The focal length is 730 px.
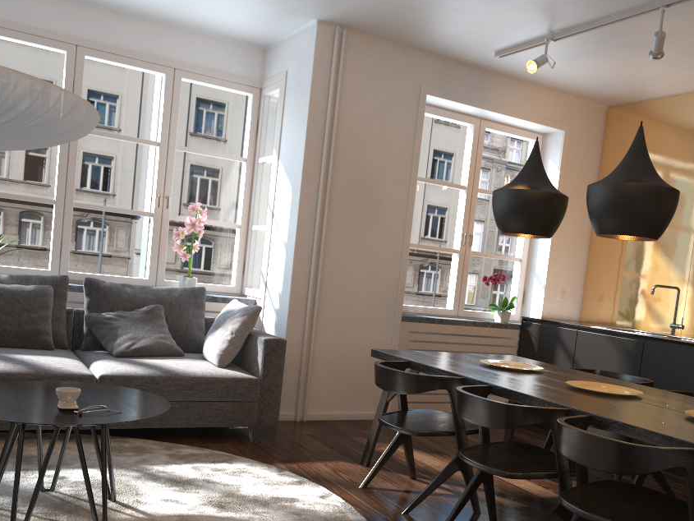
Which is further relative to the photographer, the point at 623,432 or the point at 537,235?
the point at 537,235

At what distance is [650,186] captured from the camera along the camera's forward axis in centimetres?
318

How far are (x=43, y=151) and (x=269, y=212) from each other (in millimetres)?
55038

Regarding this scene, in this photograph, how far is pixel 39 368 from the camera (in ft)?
12.8

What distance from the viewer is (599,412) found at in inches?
108

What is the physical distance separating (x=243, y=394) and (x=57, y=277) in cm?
149

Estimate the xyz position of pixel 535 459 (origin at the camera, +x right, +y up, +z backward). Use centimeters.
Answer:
(81, -85, -301)

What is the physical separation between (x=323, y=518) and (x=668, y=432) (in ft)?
4.96

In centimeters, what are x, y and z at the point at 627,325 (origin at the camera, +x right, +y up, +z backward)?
(235, -54, -598)

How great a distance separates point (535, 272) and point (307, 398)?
2.44 metres

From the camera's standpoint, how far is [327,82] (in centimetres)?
520

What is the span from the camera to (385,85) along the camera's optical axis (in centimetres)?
542

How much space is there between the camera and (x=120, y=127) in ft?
185

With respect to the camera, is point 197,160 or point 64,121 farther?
point 197,160

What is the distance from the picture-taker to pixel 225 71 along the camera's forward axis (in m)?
5.84

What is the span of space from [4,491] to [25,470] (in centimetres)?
32

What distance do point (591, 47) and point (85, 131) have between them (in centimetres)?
347

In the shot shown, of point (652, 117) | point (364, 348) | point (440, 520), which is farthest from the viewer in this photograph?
point (652, 117)

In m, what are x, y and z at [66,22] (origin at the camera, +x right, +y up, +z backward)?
(-1.95, 1.64, -5.30)

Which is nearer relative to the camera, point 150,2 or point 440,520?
point 440,520

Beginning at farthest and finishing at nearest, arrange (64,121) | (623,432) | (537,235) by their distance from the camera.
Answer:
(537,235) > (64,121) > (623,432)

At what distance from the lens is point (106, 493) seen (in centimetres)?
287

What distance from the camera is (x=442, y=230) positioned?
53.7 metres
